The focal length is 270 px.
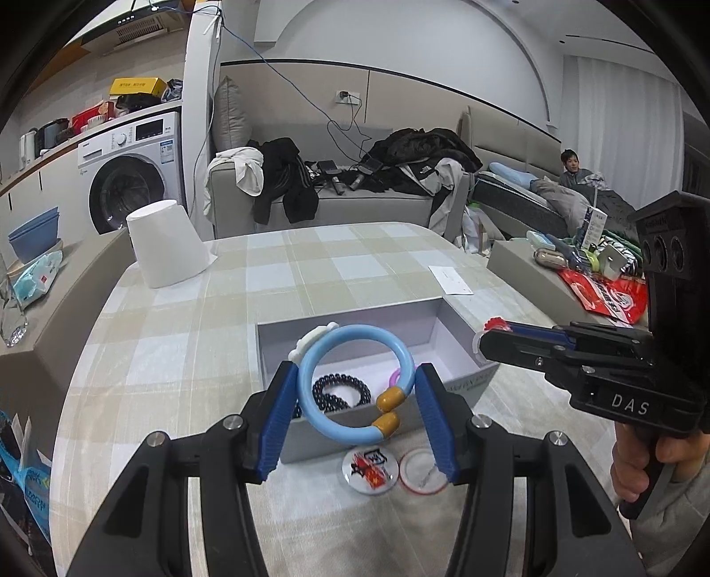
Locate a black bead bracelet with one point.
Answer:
[341,393]

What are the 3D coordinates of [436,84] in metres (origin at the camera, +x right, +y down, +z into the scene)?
(0.644, -1.725, 1.574)

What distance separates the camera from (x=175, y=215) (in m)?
0.340

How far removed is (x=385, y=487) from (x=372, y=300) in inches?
9.62

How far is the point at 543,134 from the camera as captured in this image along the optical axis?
2059mm

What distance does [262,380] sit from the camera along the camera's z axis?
174 millimetres

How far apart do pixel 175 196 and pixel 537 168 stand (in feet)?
10.507

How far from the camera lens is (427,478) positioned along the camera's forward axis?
0.173m

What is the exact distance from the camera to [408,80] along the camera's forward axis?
1.498 metres

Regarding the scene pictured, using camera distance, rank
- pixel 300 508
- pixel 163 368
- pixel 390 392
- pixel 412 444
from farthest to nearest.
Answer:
pixel 163 368 > pixel 412 444 > pixel 300 508 > pixel 390 392

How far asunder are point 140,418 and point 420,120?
225.0 centimetres

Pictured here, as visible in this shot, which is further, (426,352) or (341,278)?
(341,278)

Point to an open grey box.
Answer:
[466,350]

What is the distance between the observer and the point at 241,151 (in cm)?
97.5

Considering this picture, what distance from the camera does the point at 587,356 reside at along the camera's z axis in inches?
3.80

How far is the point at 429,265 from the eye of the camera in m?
0.469

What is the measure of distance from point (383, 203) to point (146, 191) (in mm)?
1177

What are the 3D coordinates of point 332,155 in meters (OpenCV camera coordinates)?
(-0.141, -0.921, 1.528)

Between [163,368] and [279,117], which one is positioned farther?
[279,117]
